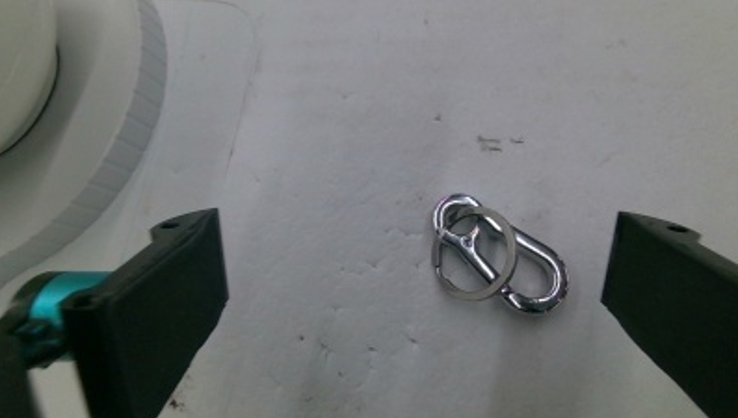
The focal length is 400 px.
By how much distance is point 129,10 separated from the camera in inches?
6.61

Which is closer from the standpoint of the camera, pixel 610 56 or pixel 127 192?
pixel 610 56

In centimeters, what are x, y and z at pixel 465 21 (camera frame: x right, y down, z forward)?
(3.8, -7.3, 15.5)

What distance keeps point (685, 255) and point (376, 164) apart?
0.095 m

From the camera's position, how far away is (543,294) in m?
0.123

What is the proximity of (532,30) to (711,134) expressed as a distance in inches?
2.72

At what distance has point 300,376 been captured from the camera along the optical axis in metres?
0.131

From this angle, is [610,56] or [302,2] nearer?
[610,56]

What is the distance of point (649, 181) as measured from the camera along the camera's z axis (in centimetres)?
12.9

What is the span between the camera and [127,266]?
6.7 centimetres

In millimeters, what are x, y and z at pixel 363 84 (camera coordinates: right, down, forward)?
(-2, -49, 156)

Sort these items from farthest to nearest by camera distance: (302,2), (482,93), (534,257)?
(302,2) > (482,93) > (534,257)

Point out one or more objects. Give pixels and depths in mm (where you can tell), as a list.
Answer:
- white table cover (461, 84): 149 mm
- key ring (495, 255)

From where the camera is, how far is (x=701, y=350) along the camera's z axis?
0.070m

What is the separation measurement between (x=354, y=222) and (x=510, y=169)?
5.7cm

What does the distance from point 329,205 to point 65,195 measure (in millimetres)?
103

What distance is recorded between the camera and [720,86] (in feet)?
0.436

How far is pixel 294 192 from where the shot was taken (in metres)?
0.150
